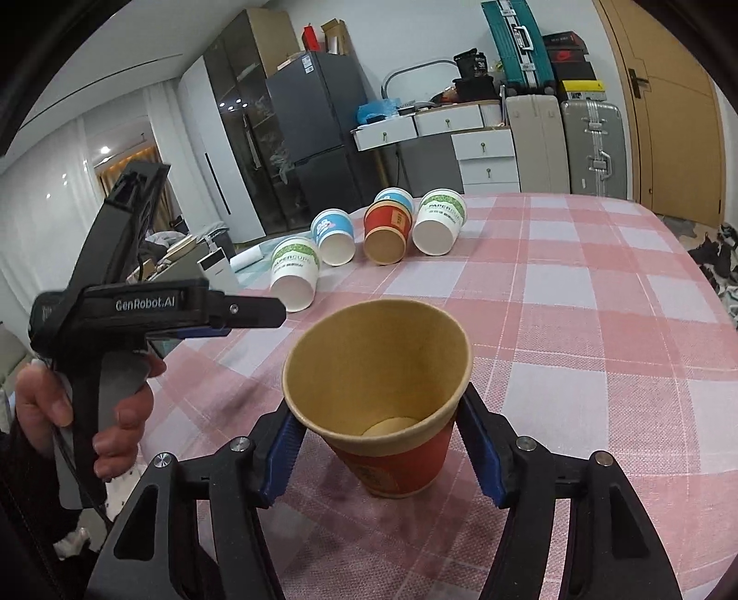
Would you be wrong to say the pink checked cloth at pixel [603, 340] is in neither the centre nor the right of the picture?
Yes.
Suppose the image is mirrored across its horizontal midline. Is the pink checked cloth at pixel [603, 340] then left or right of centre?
Right.
